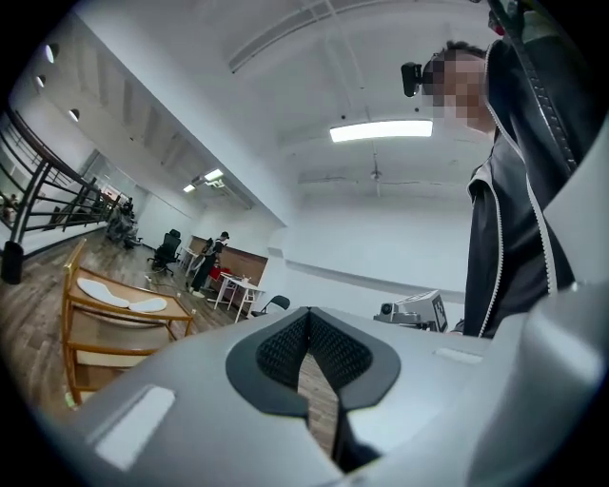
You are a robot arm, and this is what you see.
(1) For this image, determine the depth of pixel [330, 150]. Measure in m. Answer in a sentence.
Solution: Pixel [330, 150] is at a depth of 2.304 meters.
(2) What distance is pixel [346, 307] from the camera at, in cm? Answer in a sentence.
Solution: The distance from the camera to pixel [346, 307] is 208.1 centimeters.
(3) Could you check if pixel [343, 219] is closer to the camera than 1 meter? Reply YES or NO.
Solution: NO
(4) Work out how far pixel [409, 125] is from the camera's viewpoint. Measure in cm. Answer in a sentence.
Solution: The depth of pixel [409, 125] is 108.6 centimeters.
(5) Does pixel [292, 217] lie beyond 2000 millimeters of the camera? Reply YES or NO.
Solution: YES
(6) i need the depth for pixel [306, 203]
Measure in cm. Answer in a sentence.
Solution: From the lens, pixel [306, 203] is about 322.8 centimeters away.
